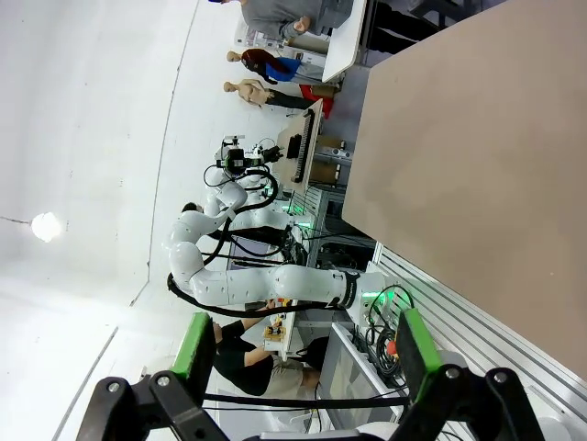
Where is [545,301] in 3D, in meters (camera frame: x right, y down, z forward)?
(0.356, 0.107, 0.370)

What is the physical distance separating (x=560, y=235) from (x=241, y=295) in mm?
851

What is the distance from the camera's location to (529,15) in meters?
0.404

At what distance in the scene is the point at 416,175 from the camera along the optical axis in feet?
2.552

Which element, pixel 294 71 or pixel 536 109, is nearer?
pixel 536 109

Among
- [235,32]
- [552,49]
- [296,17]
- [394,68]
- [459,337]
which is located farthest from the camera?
[235,32]

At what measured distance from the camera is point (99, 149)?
4804 mm

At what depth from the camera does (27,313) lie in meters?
3.429

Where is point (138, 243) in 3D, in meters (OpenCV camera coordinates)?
(-2.663, 0.274, 5.218)

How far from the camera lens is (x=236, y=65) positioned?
16.308 ft

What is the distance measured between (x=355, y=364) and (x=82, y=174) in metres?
5.535

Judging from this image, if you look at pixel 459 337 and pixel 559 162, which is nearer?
pixel 559 162

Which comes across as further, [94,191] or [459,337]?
[94,191]

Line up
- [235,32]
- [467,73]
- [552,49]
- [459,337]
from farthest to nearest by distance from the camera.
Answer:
1. [235,32]
2. [459,337]
3. [467,73]
4. [552,49]

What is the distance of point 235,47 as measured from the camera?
192.82 inches

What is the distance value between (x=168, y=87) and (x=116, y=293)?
3.420 metres

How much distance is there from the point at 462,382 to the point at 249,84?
5.293 metres

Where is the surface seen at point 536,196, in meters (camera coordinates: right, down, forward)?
(0.369, -0.047, 0.414)

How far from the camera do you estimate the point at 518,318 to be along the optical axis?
16.29 inches

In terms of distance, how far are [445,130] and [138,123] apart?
5.304 m

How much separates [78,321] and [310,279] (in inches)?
162.54

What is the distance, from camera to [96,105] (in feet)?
15.242

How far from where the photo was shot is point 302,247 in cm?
227.8
